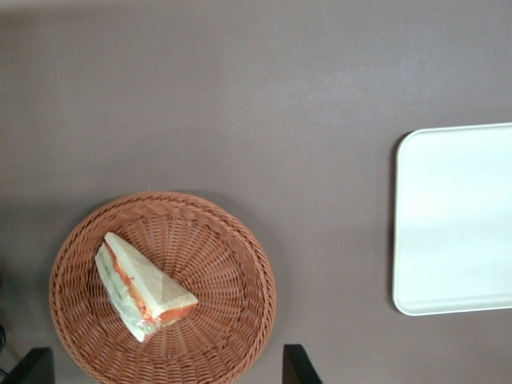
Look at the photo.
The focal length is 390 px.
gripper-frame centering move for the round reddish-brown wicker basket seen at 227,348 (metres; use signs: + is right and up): [+0.025, -0.190]
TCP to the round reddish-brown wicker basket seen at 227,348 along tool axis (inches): 14.3
